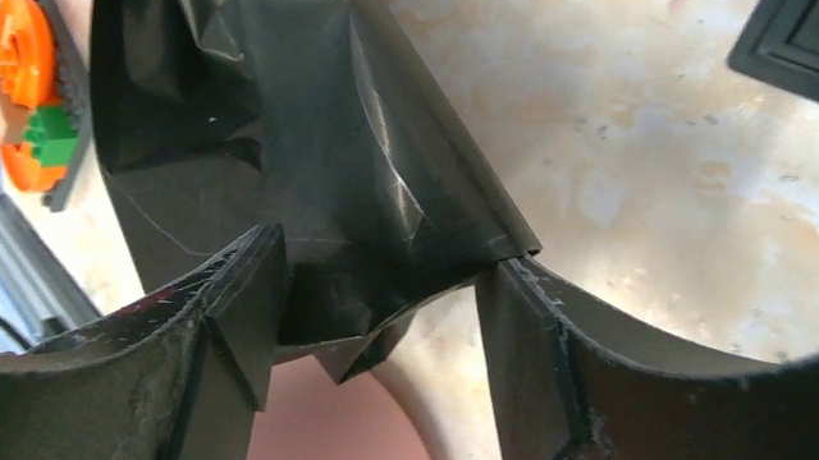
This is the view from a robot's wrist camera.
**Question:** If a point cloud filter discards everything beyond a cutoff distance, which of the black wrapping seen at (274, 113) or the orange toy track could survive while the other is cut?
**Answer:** The black wrapping.

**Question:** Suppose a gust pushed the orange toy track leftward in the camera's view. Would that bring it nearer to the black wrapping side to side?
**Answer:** No.

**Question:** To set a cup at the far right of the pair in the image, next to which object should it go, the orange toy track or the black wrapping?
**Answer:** The black wrapping.

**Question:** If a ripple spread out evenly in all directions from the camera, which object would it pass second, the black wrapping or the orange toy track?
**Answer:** The orange toy track.

